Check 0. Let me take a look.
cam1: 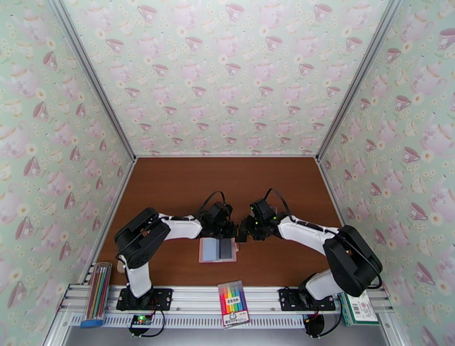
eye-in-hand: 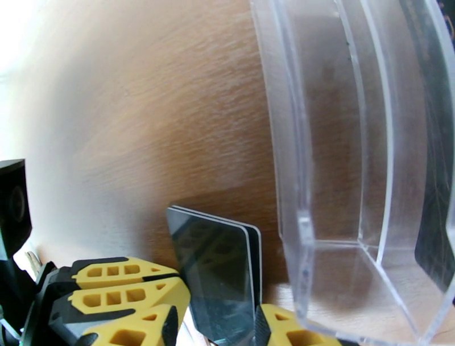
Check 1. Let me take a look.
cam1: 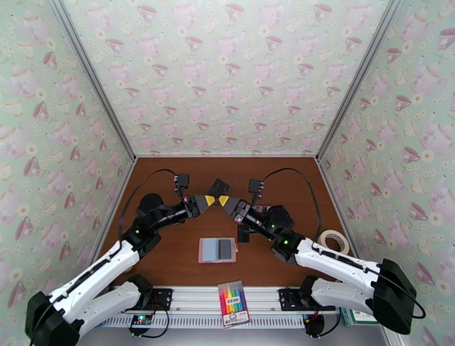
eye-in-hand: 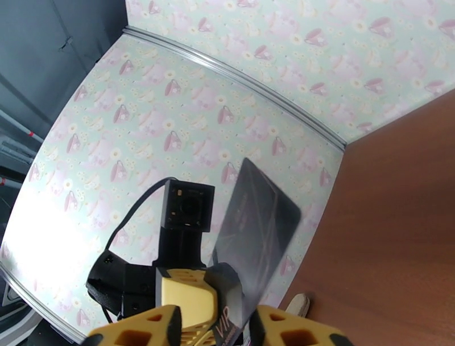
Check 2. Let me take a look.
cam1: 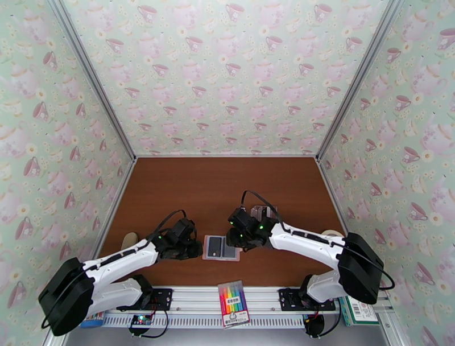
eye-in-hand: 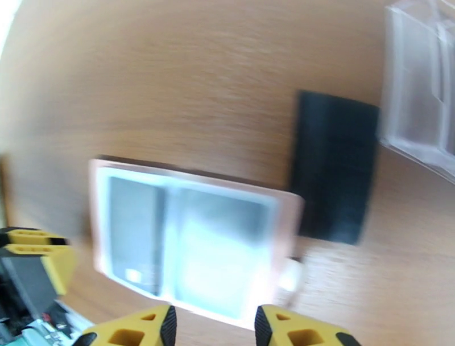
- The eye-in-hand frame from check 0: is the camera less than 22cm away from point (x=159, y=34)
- yes
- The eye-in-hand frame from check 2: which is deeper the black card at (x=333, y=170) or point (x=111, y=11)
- Point (x=111, y=11) is deeper.
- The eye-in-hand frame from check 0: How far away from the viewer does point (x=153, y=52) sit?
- Around 9.5cm.
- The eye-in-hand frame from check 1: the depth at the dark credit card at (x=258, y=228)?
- The dark credit card at (x=258, y=228) sits about 8.2cm away.
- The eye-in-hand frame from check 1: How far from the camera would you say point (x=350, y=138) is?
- I'd say 71.8cm.
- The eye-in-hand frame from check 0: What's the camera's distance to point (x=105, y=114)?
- Somewhere near 12.3cm.
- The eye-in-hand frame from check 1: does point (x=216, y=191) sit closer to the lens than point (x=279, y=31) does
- no
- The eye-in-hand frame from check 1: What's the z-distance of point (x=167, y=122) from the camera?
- The depth is 69.5cm.
